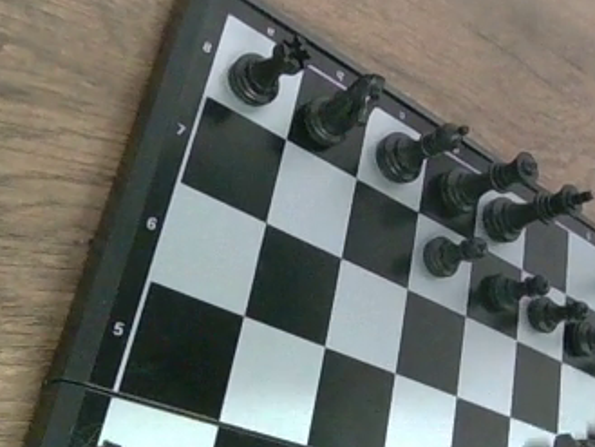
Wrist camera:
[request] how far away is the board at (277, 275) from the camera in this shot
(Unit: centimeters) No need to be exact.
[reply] I'd say 23 cm.
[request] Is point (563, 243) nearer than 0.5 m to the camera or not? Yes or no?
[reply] yes
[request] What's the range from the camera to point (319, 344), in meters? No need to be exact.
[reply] Close to 0.23 m.
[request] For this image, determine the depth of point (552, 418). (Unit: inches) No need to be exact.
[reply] Roughly 11 in from the viewpoint.
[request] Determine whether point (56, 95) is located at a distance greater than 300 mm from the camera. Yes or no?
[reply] no
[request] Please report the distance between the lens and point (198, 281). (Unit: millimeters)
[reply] Point (198, 281) sits about 211 mm away.
